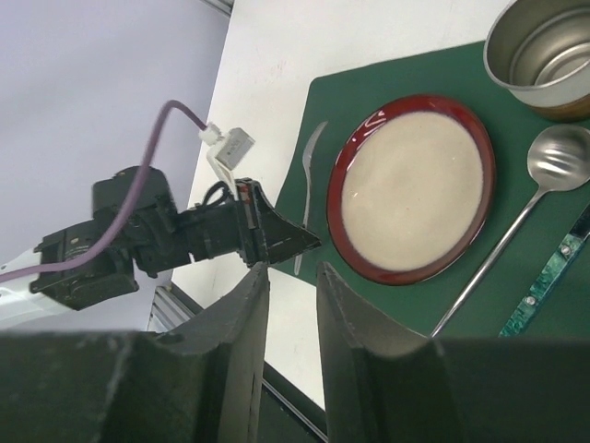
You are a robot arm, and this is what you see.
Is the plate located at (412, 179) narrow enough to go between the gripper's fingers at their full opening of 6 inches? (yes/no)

no

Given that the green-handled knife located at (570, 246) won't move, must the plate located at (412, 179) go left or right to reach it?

right

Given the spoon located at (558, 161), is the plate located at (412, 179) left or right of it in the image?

left

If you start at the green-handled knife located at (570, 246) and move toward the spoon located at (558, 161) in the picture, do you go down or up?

up

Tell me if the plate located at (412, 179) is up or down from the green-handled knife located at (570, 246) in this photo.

up

